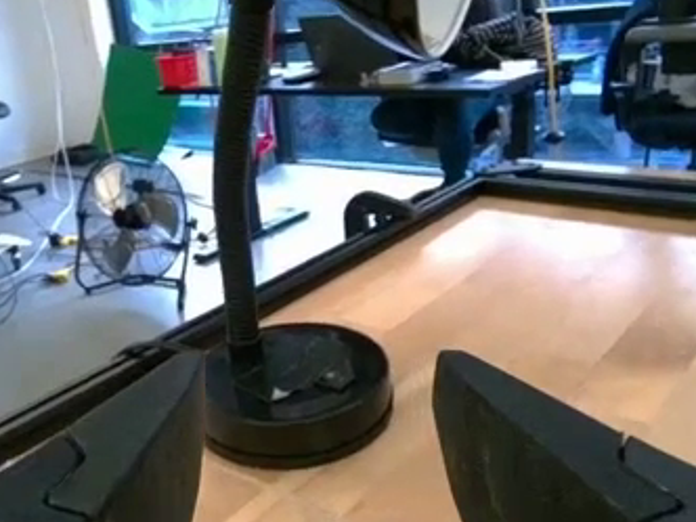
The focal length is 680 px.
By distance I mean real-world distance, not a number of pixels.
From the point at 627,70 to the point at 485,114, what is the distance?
2.497 ft

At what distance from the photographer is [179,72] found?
2.697 metres

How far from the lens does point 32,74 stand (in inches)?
176.01

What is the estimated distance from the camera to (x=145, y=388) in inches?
3.45

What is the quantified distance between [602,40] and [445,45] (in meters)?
3.376

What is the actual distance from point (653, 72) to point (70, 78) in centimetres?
455.9

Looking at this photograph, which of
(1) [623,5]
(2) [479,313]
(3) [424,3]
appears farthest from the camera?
(1) [623,5]

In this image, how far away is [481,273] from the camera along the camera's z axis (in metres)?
0.612

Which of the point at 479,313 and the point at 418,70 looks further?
the point at 418,70

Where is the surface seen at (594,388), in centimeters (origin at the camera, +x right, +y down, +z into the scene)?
(14.9, 7.9, 43.8)

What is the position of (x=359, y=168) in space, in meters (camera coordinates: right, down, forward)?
(0.049, -0.514, 3.841)

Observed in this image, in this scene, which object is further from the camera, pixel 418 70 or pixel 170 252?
pixel 170 252

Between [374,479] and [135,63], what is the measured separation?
360.3 centimetres

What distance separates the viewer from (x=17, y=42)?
4356 mm

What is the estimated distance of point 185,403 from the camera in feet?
0.274

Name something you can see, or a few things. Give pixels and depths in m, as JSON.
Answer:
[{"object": "black desk lamp", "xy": [288, 378], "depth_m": 0.405}]

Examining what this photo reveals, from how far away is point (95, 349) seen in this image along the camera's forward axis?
2.310 meters

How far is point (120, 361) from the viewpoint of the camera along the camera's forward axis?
0.459 meters
